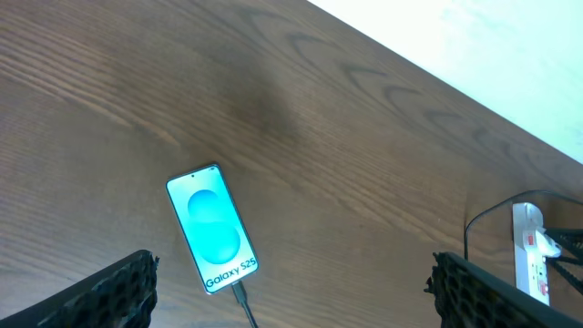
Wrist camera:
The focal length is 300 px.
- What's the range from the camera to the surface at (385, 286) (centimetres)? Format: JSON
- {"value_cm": 44.8}
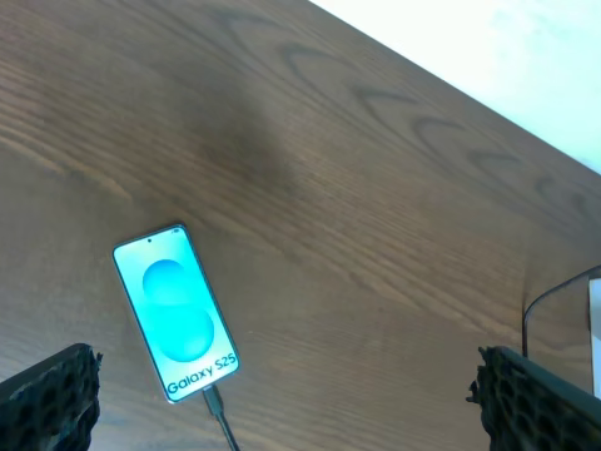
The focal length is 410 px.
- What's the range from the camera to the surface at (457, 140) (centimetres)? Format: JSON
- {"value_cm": 59.4}
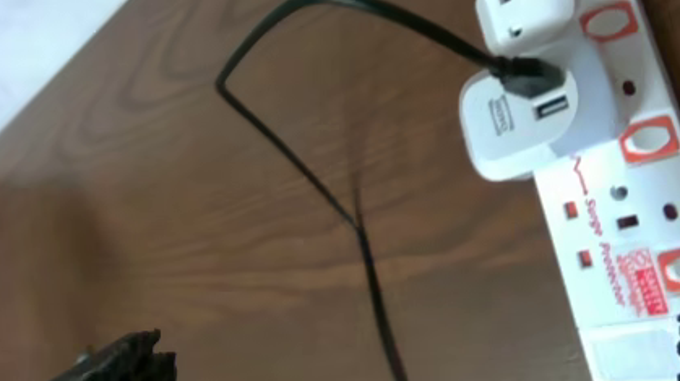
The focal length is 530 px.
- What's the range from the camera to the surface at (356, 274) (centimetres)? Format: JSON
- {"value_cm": 35.4}
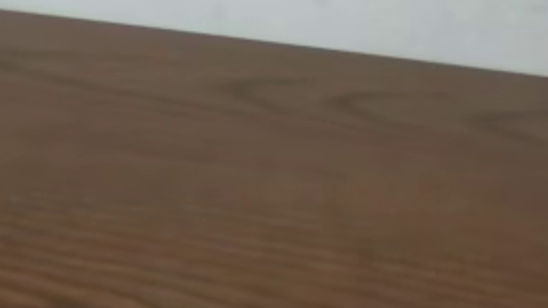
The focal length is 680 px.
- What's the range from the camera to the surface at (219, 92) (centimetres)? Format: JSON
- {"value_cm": 52.2}
